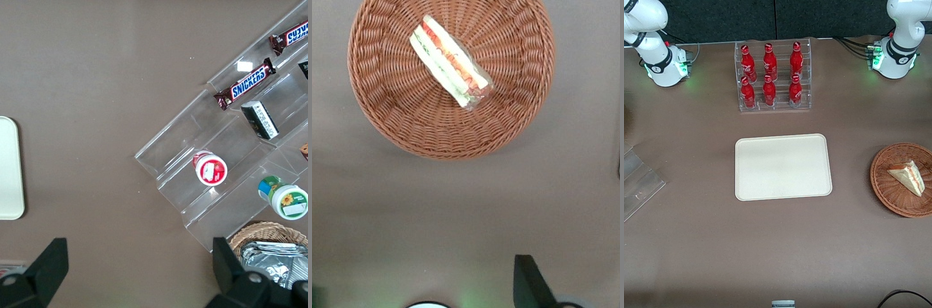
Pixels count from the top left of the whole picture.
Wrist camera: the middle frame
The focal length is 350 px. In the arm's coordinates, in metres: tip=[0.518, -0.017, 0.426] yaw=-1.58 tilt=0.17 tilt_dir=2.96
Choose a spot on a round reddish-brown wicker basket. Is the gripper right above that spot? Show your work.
Round reddish-brown wicker basket: pixel (394, 108)
Going straight down, the gripper lands at: (438, 96)
Gap right in the picture: about -0.071 m
Gap up in the picture: about -0.019 m
Picture right, in the arm's axes = (cos(yaw), sin(yaw)) = (cos(-1.58), sin(-1.58)) = (-0.009, -1.000)
Picture up, in the arm's axes = (-sin(yaw), cos(yaw)) = (1.000, -0.009)
Move = gap right * picture right + gap up * picture up = -0.071 * (-0.009, -1.000) + (-0.019) * (1.000, -0.009) = (-0.018, 0.071) m
Goal = tip + move = (0.518, -0.017) + (-0.018, 0.071) = (0.500, 0.054) m
Distance to move = sqrt((-0.018)^2 + 0.071^2) = 0.073 m
Lined up (within 0.02 m)? 0.073 >= 0.02, so no
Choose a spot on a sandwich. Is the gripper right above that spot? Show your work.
Sandwich: pixel (448, 63)
Going straight down, the gripper lands at: (438, 96)
Gap right in the picture: about 0.016 m
Gap up in the picture: about 0.060 m
Picture right, in the arm's axes = (cos(yaw), sin(yaw)) = (cos(-1.58), sin(-1.58)) = (-0.009, -1.000)
Picture up, in the arm's axes = (-sin(yaw), cos(yaw)) = (1.000, -0.009)
Move = gap right * picture right + gap up * picture up = 0.016 * (-0.009, -1.000) + 0.060 * (1.000, -0.009) = (0.060, -0.017) m
Goal = tip + move = (0.518, -0.017) + (0.060, -0.017) = (0.578, -0.034) m
Distance to move = sqrt(0.060^2 + (-0.017)^2) = 0.062 m
Lined up (within 0.02 m)? 0.062 >= 0.02, so no
